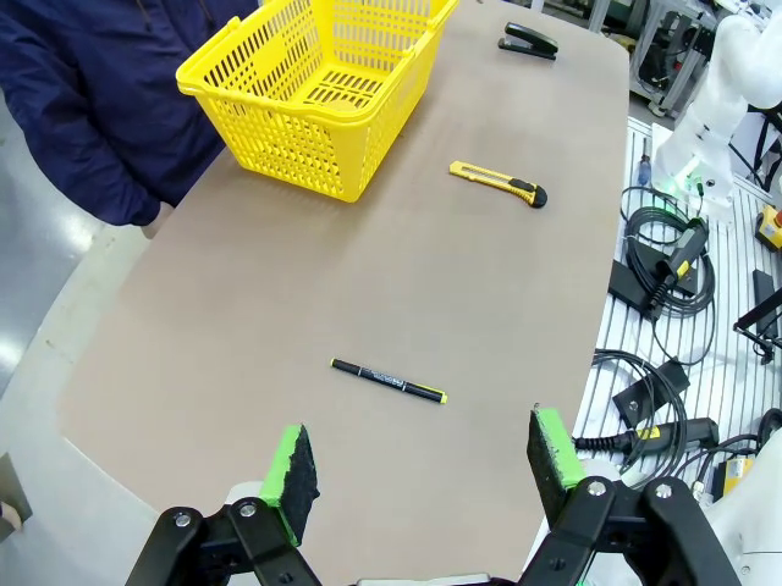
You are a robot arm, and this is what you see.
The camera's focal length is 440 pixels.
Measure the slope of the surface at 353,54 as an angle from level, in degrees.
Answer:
84 degrees
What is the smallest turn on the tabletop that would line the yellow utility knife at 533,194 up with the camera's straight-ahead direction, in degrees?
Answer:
67 degrees
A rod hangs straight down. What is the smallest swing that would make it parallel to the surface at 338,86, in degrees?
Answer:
90 degrees
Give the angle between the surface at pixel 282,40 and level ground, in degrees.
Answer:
83 degrees
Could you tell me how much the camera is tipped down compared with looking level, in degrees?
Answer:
64 degrees
